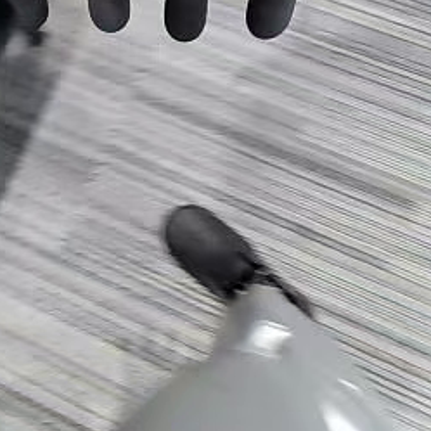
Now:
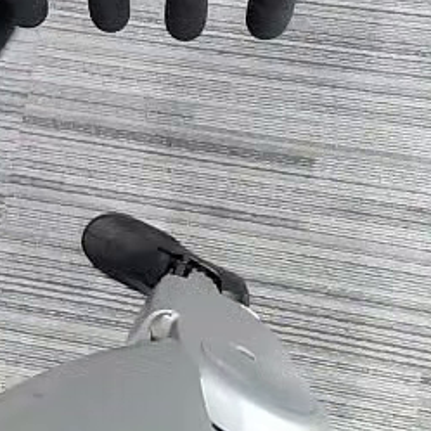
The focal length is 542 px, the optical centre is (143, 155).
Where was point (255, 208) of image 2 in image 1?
[340, 236]
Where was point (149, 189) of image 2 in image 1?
[240, 192]
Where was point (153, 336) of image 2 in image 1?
[273, 351]
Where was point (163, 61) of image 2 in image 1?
[282, 68]
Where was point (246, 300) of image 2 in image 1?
[312, 324]
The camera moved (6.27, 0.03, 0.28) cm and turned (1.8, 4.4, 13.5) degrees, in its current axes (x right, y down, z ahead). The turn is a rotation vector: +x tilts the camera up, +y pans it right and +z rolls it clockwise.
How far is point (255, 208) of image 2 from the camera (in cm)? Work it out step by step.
In image 1: (340, 236)
Lens distortion: small
With the camera's turn undone = (340, 236) rotated by (-1.8, -4.4, -13.5) degrees = (310, 209)
Shift in x = 310 - 255 = 55 px
Pixels from centre = 310 - 143 = 167 px
Depth = (focal length · move right - pixels from centre · move ahead) / shift = (542 · 6.27 - 167 · 0.28) / 55 = (3398.34 - 46.76) / 55 = 3351.58 / 55 = 60.9 cm
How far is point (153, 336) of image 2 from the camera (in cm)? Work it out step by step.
In image 1: (273, 351)
Lens distortion: small
With the camera's turn undone = (273, 351) rotated by (-1.8, -4.4, -13.5) degrees = (275, 336)
Shift in x = 275 - 153 = 122 px
Pixels from centre = 275 - 143 = 132 px
Depth = (focal length · move right - pixels from centre · move ahead) / shift = (542 · 6.27 - 132 · 0.28) / 122 = (3398.34 - 36.96) / 122 = 3361.38 / 122 = 27.6 cm
